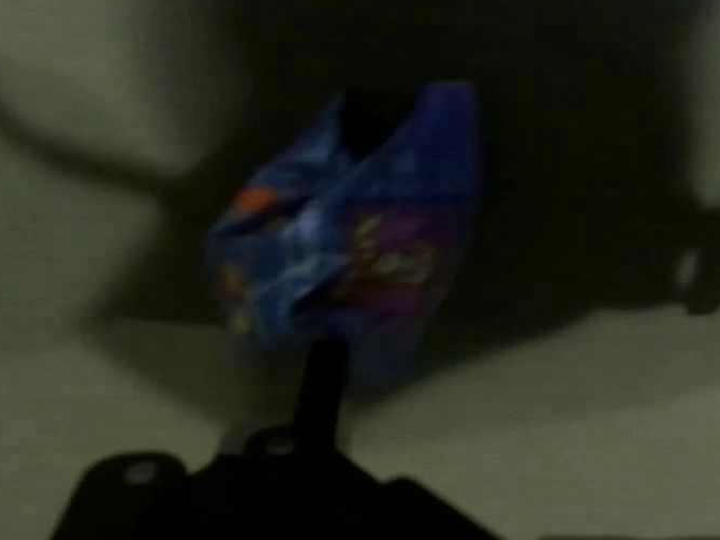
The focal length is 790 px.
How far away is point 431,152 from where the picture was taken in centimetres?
14.3

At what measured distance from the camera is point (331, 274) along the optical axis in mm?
150

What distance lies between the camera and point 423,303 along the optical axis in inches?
6.28

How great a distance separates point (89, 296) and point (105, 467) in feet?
0.31

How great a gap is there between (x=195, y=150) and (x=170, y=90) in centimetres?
1.4

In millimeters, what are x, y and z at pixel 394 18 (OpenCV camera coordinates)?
(7, -47, 150)

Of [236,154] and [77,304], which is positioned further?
[77,304]

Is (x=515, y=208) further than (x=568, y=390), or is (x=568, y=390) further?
(x=568, y=390)

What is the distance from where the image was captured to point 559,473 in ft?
0.79

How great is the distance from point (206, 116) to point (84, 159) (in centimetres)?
2.9

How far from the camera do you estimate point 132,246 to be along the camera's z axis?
0.609 ft

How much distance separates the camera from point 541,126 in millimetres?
164

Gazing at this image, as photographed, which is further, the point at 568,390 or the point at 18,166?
the point at 568,390

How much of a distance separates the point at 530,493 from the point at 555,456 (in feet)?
0.06

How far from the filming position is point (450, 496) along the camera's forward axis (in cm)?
24.7

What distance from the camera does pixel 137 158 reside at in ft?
0.56

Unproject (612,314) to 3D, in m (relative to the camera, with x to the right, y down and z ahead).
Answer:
(0.065, 0.011, 0.197)

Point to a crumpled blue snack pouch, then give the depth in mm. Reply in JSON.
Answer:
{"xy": [399, 252], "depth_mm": 149}
